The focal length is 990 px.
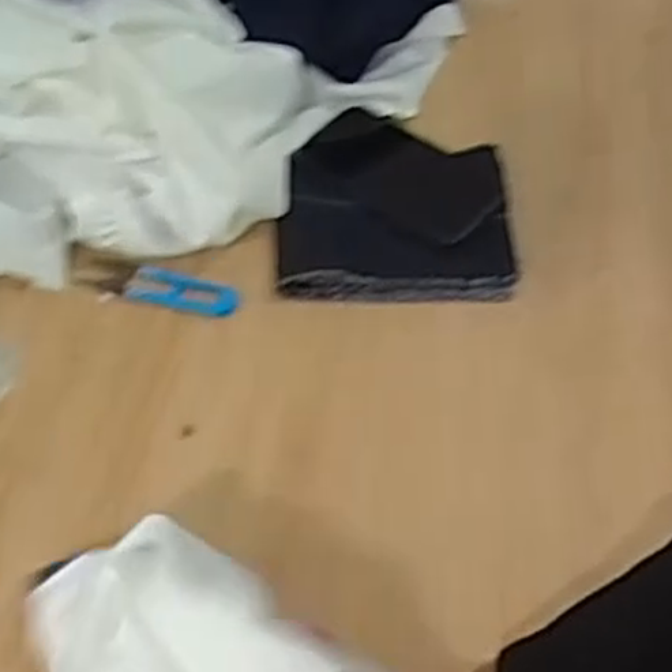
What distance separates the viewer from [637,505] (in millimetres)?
621

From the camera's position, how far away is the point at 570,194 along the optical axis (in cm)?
74.5

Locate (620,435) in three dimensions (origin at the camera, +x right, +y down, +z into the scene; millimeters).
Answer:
(175, 58, 646)

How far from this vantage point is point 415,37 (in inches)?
31.95

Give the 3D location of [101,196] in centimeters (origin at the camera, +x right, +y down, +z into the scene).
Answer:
(-17.4, -10.3, 71.5)

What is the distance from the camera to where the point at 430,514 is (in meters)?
0.624

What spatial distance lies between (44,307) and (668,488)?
427 millimetres

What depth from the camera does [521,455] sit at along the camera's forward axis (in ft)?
2.103

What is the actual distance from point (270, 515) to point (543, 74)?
452 mm

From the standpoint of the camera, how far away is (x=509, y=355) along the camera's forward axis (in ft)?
2.238

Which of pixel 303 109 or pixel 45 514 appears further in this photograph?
pixel 303 109

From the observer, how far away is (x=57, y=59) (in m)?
0.688

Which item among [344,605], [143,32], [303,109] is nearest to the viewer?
[344,605]

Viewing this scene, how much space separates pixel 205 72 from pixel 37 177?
0.148m

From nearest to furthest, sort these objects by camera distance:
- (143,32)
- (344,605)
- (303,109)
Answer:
(344,605) → (143,32) → (303,109)

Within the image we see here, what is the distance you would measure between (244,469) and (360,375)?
100 millimetres

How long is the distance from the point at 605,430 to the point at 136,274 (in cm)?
33.4

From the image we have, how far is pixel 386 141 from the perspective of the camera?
78.2 cm

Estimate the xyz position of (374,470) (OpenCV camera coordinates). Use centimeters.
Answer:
(2.2, 8.1, 63.9)

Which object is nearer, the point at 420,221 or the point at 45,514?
the point at 45,514

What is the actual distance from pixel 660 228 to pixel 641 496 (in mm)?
213

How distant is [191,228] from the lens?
71.4 centimetres

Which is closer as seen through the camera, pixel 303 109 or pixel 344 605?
pixel 344 605
